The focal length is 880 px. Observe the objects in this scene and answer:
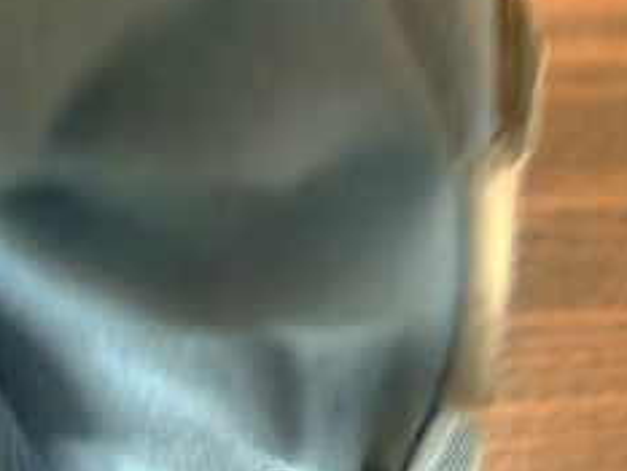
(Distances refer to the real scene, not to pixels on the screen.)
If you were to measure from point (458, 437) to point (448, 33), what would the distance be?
7.3 centimetres

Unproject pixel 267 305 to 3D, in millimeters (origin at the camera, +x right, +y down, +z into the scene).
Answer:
(-6, 9, 119)

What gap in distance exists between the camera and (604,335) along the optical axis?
14.5 cm

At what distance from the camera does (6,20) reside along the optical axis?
100 millimetres

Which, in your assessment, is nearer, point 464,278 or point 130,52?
point 130,52

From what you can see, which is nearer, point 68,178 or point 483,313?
point 68,178

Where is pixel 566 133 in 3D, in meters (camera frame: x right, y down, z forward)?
(0.036, -0.014, 0.122)

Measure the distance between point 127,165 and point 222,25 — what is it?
2.1 cm

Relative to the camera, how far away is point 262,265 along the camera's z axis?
0.117 meters

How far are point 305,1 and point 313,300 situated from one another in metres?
0.040

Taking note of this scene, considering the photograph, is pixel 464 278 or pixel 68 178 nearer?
pixel 68 178

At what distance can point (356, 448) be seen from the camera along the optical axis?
0.132 m

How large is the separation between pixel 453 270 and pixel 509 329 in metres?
0.020

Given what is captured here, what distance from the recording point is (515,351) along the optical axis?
14.5 cm

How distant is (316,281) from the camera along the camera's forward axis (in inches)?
4.69

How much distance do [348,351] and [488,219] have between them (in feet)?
0.092

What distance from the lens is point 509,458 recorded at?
0.160 meters

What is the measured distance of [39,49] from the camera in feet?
0.333

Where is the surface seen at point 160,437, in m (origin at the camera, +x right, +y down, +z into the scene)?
(-0.022, 0.029, 0.129)

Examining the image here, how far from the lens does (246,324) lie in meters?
0.120

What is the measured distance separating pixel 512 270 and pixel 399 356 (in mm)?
23
